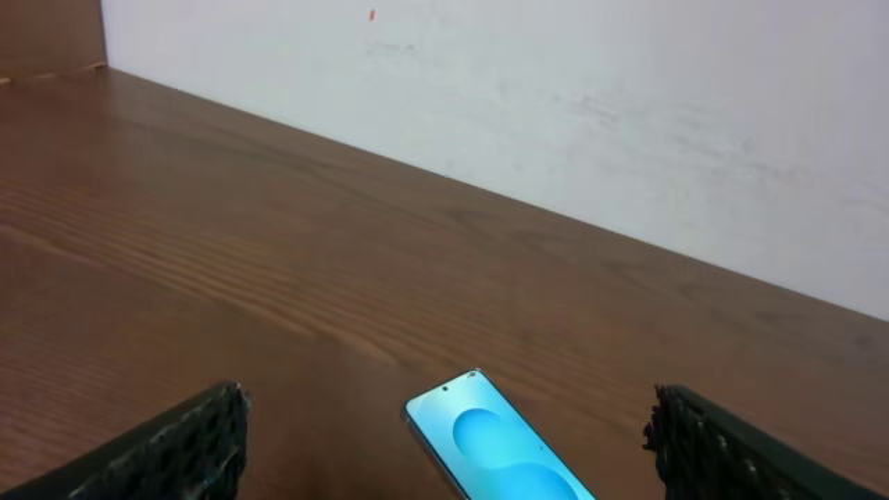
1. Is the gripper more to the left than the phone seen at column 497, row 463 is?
Yes
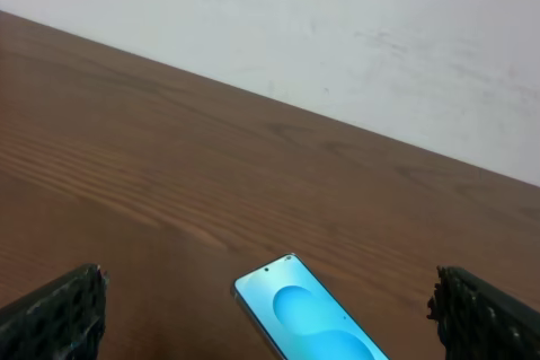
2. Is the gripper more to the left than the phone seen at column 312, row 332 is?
Yes
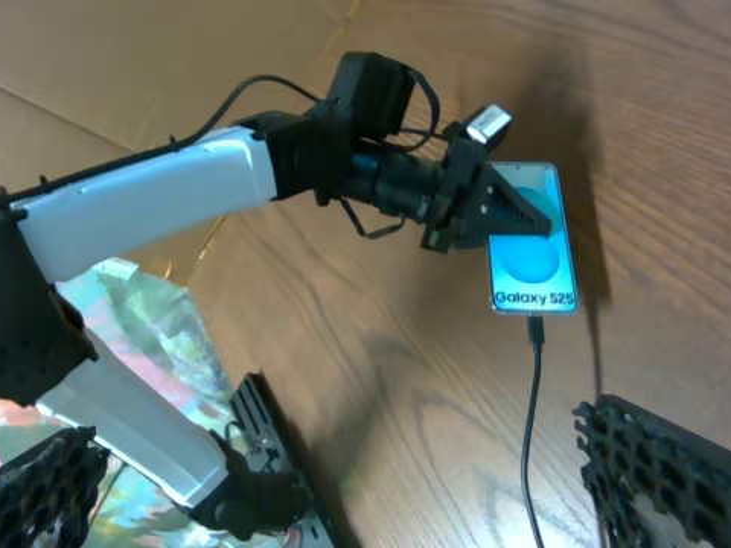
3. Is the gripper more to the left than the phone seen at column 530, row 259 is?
Yes
